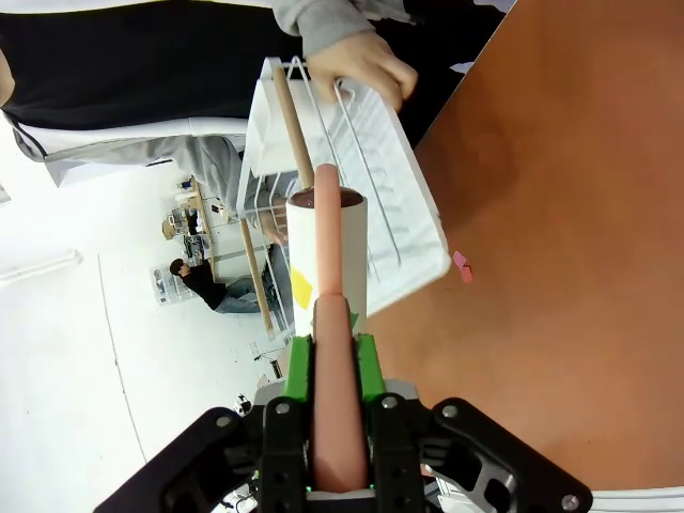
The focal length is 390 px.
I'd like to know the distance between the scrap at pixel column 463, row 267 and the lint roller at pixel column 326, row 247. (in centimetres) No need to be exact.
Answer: Around 46 centimetres.
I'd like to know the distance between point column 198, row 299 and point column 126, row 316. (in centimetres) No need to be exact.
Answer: Around 113 centimetres.
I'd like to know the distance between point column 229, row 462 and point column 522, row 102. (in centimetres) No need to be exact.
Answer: Around 48 centimetres.
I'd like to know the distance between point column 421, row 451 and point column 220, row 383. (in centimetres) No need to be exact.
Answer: Around 550 centimetres.
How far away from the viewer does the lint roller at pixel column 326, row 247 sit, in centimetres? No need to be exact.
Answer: Around 18 centimetres.
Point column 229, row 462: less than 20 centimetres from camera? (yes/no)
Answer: Yes.
